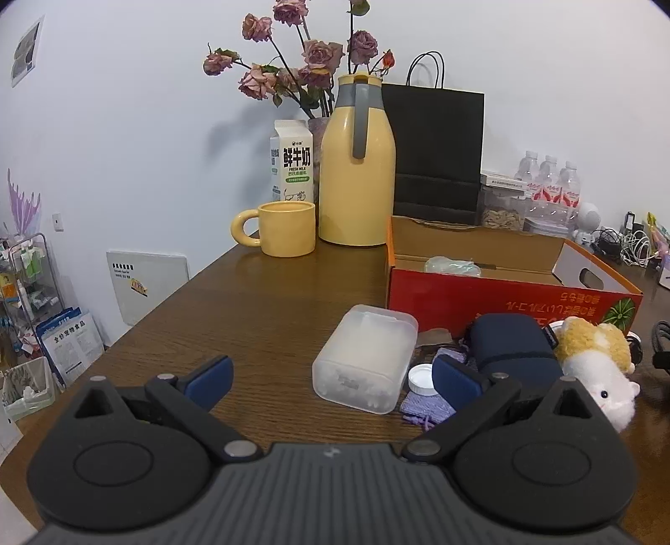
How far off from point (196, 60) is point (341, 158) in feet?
2.046

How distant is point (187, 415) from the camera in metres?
0.070

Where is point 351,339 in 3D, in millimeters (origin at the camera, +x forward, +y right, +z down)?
(227, 14, 44)

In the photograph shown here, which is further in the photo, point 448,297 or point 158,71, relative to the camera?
point 158,71

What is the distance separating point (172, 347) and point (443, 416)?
0.248 m

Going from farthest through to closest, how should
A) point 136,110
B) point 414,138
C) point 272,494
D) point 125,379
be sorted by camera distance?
1. point 136,110
2. point 414,138
3. point 125,379
4. point 272,494

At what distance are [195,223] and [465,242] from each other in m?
0.767

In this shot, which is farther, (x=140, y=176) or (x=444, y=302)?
(x=140, y=176)

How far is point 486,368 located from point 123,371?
0.306m

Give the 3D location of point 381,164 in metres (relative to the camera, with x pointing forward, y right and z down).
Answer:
(0.503, 0.082, -0.198)

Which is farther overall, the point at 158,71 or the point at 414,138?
the point at 158,71

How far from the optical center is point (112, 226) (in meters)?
0.949

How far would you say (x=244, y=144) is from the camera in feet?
2.506

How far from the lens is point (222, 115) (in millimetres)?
739

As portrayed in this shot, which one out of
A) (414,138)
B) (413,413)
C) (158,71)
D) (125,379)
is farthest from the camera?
(158,71)

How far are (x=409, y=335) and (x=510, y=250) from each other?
0.337 metres

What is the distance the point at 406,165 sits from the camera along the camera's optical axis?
0.621 meters

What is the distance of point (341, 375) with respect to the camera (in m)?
0.206

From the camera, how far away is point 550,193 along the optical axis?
0.616 metres

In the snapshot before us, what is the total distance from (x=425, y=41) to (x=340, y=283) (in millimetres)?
643

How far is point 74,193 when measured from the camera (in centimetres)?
92.9

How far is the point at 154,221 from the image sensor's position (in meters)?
0.906

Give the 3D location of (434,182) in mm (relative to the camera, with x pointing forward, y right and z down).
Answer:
(614, 214, -206)
